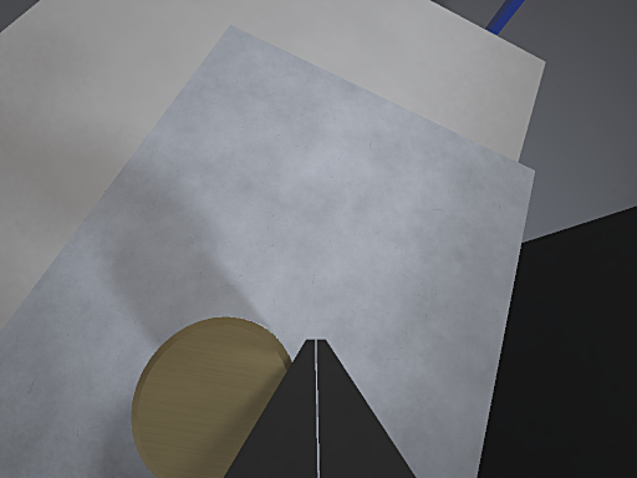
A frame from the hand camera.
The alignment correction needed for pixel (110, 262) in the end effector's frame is 16.8 cm left and 1.8 cm up.
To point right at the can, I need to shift 5.0 cm left and 1.4 cm down.
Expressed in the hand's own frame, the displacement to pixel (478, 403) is 14.4 cm right, 11.0 cm down and 8.9 cm forward.
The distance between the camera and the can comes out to 13.2 cm.
